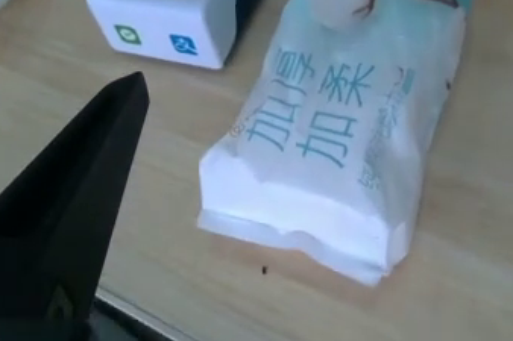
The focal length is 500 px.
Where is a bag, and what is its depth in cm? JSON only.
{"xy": [313, 168], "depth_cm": 24.0}
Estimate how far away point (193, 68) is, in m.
0.368
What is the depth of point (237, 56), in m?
0.368
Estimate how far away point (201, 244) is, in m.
0.296
